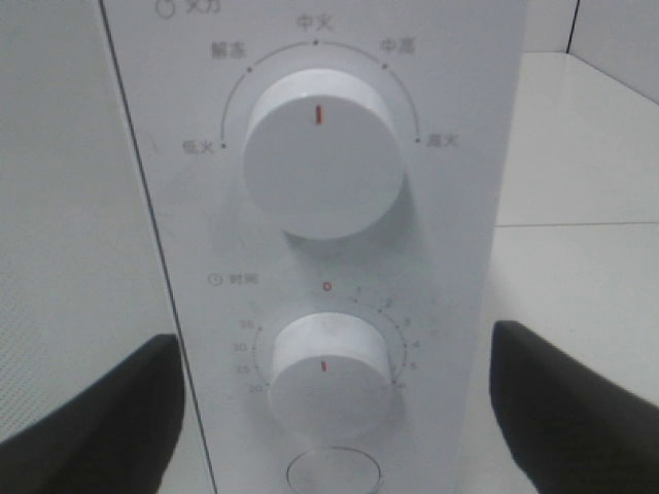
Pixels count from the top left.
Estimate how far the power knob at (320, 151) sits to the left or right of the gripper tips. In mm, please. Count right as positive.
-2

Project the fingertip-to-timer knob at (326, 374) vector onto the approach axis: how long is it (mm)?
20

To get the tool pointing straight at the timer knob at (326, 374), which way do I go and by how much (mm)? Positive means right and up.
[-1, -19]

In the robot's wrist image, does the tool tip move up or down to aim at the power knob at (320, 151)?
up

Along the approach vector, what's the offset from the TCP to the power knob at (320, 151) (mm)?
10

